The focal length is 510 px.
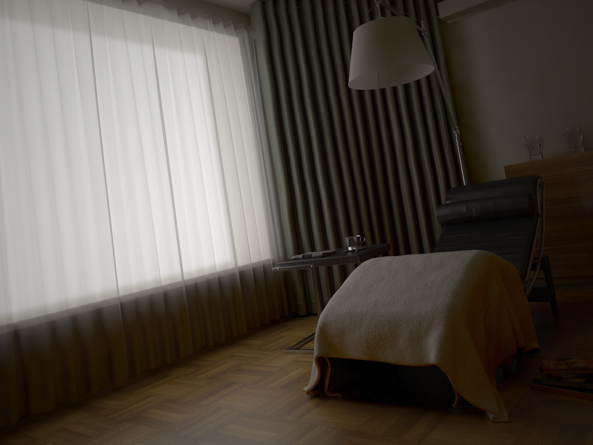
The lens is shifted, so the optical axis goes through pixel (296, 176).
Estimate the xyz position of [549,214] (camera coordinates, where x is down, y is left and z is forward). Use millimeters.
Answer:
(263, -1736, 3514)

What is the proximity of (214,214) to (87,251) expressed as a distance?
3.06ft

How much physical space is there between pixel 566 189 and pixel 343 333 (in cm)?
220

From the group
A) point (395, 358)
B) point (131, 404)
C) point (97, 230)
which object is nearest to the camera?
point (395, 358)

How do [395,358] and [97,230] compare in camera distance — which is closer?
[395,358]

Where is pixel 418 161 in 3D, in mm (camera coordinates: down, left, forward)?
(-122, -988, 4128)

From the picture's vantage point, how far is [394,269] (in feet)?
7.43

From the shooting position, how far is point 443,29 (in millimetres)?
4382

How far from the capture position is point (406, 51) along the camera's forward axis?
2.48 m

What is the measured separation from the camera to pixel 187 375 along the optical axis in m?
2.81

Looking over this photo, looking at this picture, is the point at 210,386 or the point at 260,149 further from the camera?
the point at 260,149

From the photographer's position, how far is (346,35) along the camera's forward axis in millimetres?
4080

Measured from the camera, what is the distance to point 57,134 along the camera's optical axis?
8.95 feet

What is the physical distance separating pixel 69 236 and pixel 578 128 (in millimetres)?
3282

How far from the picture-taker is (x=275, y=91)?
3.99 m

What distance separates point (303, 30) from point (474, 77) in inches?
57.8

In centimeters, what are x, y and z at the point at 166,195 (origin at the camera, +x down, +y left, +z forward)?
(12, 81, 318)

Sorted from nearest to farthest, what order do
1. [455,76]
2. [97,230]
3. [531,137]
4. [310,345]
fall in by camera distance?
[97,230]
[310,345]
[531,137]
[455,76]

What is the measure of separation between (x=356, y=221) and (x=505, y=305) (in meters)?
1.88

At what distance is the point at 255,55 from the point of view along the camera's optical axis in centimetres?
406

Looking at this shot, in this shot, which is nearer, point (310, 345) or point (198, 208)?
point (310, 345)

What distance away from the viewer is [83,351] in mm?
2636

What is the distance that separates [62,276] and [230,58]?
2036 mm
